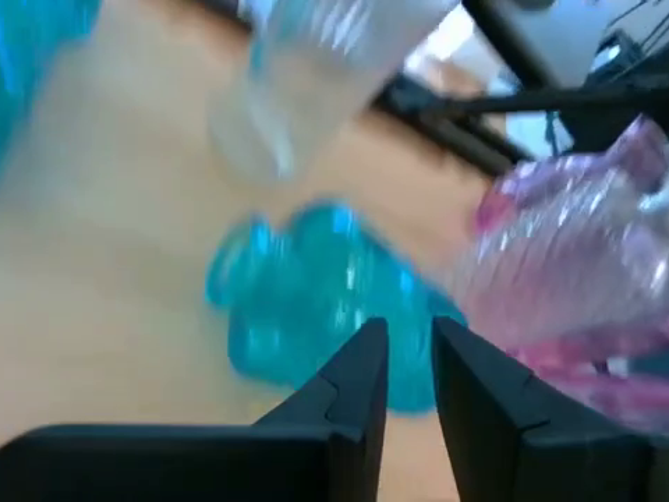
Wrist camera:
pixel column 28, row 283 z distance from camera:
0.15 metres
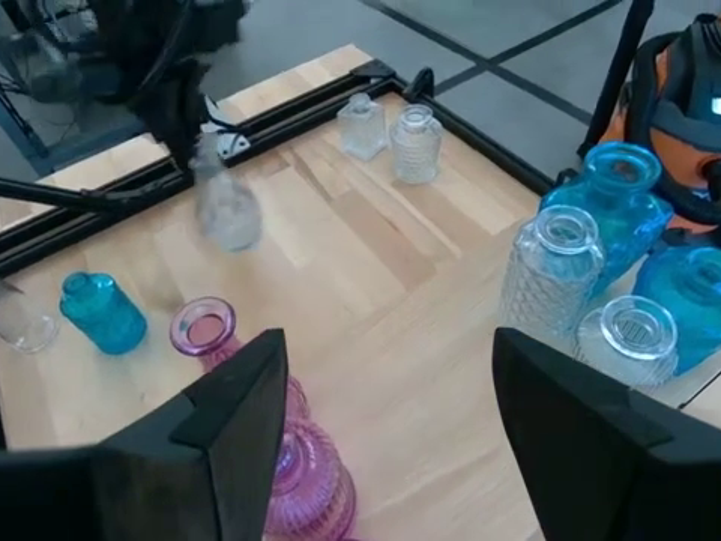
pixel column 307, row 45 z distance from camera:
2.65 metres
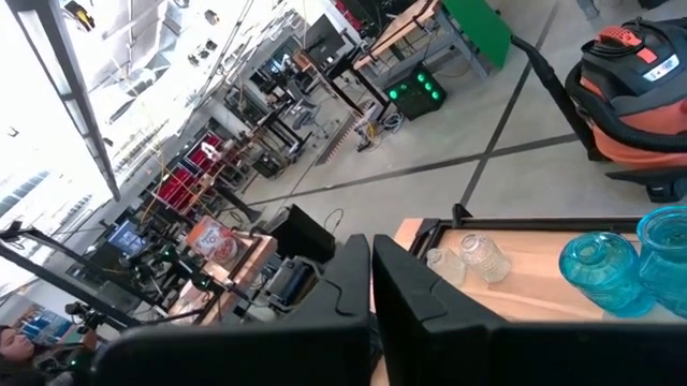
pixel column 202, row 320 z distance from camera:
1.98 metres
